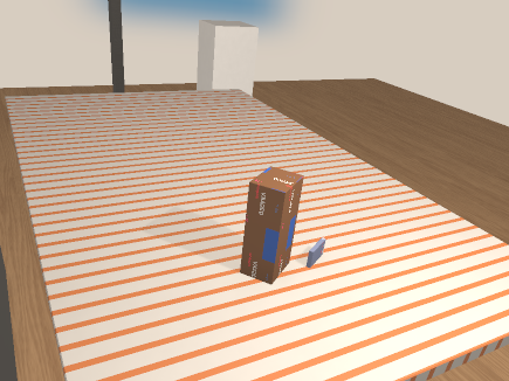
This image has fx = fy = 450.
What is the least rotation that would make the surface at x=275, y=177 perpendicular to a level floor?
90°.
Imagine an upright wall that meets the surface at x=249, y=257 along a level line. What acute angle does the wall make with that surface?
0°.
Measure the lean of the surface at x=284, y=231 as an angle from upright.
1°.
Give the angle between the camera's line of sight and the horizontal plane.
26°.
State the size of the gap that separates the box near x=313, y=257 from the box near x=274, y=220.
0.034m.
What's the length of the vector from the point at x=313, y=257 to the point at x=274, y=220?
0.158m.
